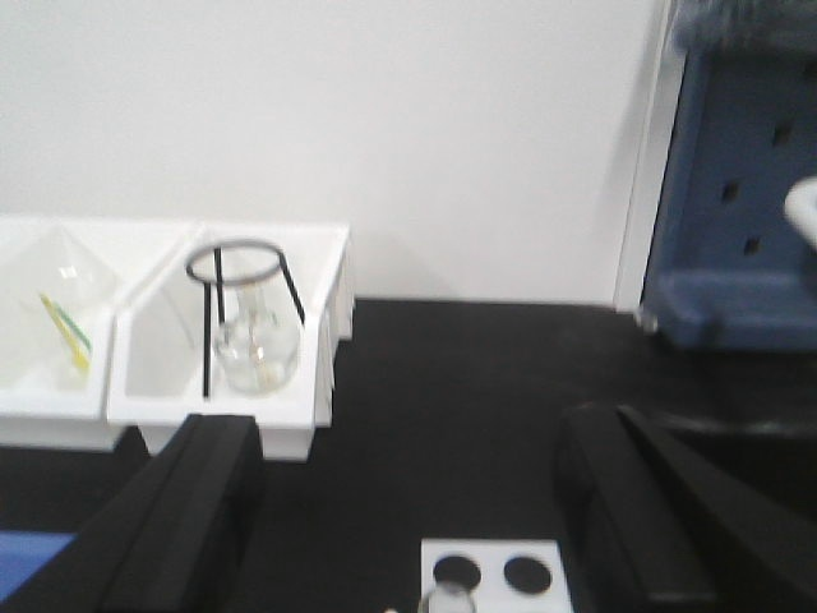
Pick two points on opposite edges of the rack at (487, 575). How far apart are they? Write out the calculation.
True size: about 6.9 cm
Opposite edges: (420, 575), (564, 575)
Size in the image = 564 - 420 = 144 px
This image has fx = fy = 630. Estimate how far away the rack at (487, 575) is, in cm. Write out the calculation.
Distance = focal length * true size / size in the image = 630 * 6.9 / 144 = 30.2 cm
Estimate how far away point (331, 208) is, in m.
0.696
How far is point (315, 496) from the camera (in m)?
0.472
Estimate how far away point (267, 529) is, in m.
0.447
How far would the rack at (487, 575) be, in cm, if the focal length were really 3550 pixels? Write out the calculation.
Distance = focal length * true size / size in the image = 3550 * 6.9 / 144 = 170.1 cm
